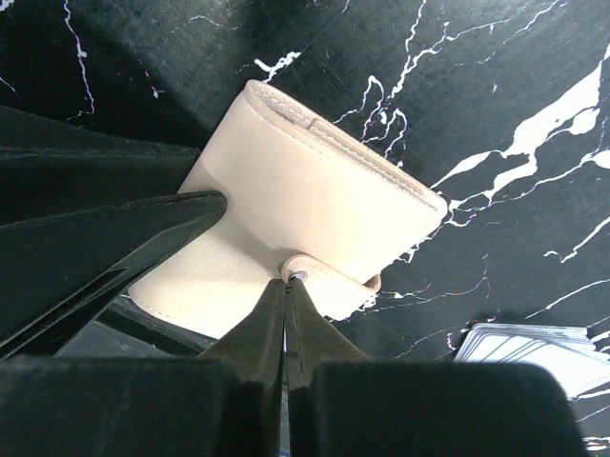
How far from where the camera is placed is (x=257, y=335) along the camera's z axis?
0.091 metres

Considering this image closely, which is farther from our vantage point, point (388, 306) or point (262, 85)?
point (388, 306)

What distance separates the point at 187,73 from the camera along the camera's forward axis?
11.7cm

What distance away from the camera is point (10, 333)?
7.3 cm

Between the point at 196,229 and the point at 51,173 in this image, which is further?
the point at 196,229

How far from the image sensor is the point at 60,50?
0.112 m

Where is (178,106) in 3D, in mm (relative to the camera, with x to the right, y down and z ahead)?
(-38, -37, 123)

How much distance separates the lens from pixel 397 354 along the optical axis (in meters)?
0.219

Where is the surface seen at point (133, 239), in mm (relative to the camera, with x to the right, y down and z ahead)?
(-42, 3, 100)

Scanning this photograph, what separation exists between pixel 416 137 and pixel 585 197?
0.066 metres

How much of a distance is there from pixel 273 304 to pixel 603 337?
0.181 metres

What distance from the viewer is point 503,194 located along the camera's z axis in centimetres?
14.4

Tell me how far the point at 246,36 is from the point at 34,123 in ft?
0.191

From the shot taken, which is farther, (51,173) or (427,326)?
(427,326)

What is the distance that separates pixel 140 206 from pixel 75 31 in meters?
0.051

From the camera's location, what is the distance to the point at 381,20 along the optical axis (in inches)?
4.18

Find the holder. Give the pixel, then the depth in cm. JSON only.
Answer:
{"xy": [305, 200], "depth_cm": 13.3}

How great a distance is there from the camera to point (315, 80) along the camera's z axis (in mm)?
118
